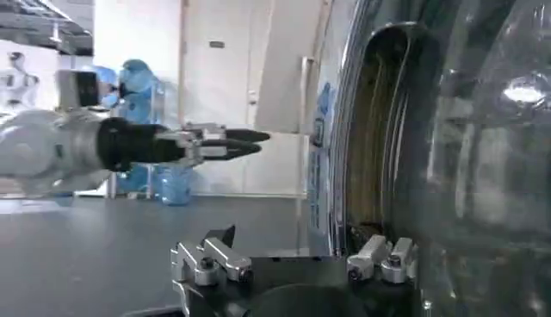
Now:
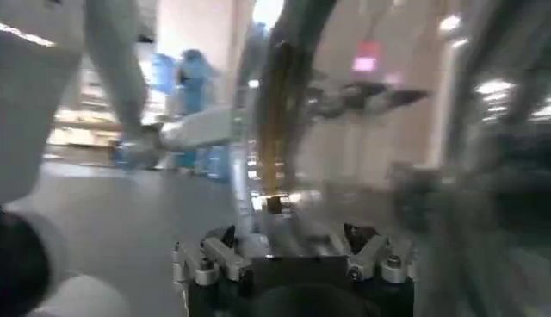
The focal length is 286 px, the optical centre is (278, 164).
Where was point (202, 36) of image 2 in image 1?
[147, 45]
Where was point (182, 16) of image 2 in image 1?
[122, 24]
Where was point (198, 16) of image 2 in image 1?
[141, 24]
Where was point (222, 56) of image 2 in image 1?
[171, 66]
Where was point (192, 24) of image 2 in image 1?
[135, 32]
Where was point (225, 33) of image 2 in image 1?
[173, 41]
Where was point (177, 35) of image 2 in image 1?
[118, 45]
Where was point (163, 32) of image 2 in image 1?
[101, 41]
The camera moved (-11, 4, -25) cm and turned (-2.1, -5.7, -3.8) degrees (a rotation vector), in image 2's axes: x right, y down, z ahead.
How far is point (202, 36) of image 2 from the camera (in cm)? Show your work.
Same point in image 1: (147, 45)
Lens distortion: small
With the camera's turn undone = (147, 45) rotated by (2.1, 5.7, 3.8) degrees = (186, 30)
Shift in x = 186 - 202 = -16 px
Pixels from centre = 186 - 278 = -92 px
Depth = (focal length * move right - pixels from centre * move ahead) / shift = (286 * (-11) - (-92) * (-25)) / (-16) = (-3146 - 2300) / (-16) = -5446 / (-16) = 340.4 cm
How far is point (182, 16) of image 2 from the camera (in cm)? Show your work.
Same point in image 1: (122, 24)
Lens distortion: small
With the camera's turn undone = (122, 24) rotated by (2.1, 5.7, 3.8) degrees = (164, 9)
Shift in x = 164 - 182 = -18 px
Pixels from centre = 164 - 278 = -114 px
Depth = (focal length * move right - pixels from centre * move ahead) / shift = (286 * (-11) - (-114) * (-25)) / (-18) = (-3146 - 2850) / (-18) = -5996 / (-18) = 333.1 cm
